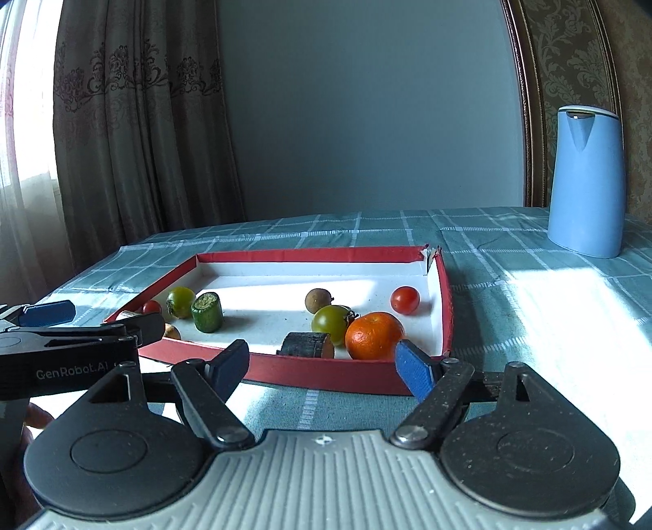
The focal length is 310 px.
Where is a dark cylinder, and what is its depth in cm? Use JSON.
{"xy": [307, 345], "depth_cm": 20.0}
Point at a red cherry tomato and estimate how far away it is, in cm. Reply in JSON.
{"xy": [404, 300], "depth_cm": 26.6}
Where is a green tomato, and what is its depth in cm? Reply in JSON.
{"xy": [180, 302], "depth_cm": 29.5}
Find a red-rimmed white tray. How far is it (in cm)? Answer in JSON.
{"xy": [326, 377], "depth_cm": 19.1}
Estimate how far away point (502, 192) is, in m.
0.923
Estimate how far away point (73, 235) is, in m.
0.703
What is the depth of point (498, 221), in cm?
51.2
